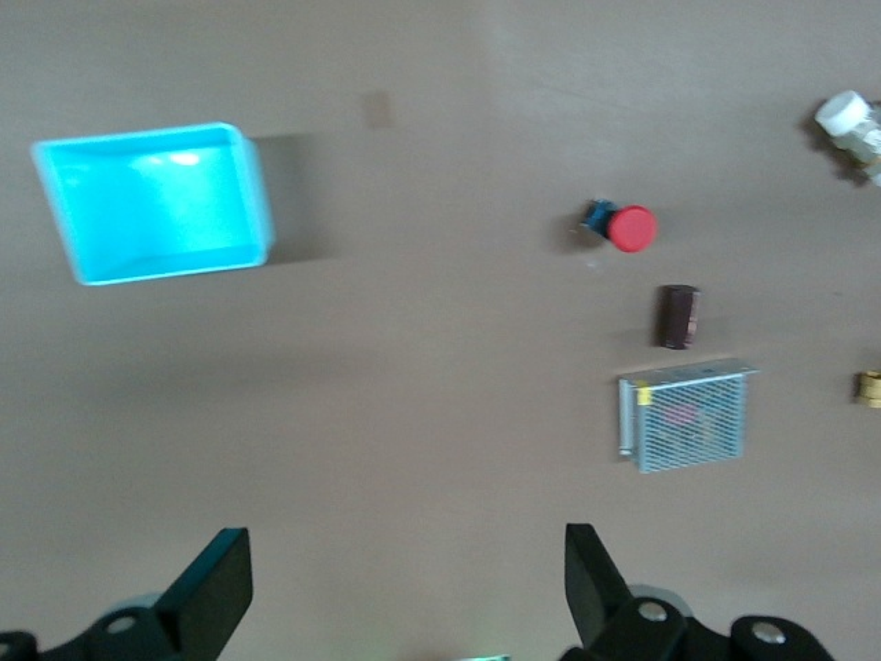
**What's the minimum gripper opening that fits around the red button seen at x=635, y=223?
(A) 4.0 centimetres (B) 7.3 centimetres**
(A) 4.0 centimetres

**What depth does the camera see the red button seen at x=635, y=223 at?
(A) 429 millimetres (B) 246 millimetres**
(A) 429 millimetres

